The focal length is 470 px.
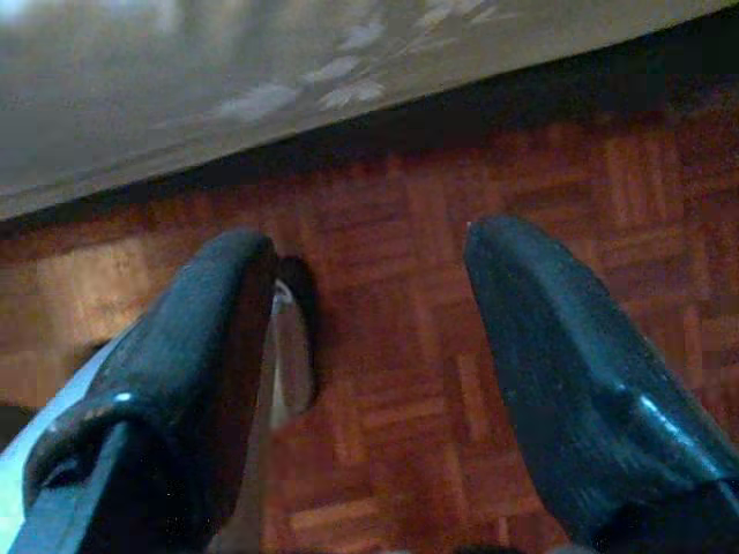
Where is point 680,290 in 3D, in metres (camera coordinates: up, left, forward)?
(-0.028, -0.483, 0.697)

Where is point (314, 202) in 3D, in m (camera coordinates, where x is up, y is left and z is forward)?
(0.096, 0.070, 0.640)

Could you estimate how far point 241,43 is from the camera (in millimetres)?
251

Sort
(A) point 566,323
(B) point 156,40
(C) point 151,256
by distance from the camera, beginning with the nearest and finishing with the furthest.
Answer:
(A) point 566,323
(B) point 156,40
(C) point 151,256

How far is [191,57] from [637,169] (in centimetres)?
64.6

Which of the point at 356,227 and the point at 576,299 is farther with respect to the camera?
the point at 356,227

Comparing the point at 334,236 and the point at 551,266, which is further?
the point at 334,236

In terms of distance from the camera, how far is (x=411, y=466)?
0.700 meters

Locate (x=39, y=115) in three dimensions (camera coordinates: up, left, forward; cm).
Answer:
(9.2, 19.2, 27.2)

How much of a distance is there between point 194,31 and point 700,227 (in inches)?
29.53

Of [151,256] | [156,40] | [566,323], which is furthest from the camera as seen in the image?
[151,256]

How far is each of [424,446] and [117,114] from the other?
0.597m

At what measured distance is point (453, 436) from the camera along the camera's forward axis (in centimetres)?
69.7

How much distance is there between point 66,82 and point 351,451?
59.9cm

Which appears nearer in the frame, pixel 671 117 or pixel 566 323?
pixel 566 323

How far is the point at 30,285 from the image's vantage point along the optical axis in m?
0.637

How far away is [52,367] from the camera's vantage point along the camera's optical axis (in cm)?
65.0

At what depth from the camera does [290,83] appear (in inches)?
12.54

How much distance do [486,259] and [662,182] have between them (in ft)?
2.400

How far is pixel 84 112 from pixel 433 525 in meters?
0.711

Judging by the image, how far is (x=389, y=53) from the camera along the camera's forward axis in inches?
12.36

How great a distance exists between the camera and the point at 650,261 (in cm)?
68.9

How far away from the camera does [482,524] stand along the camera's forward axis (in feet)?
2.347
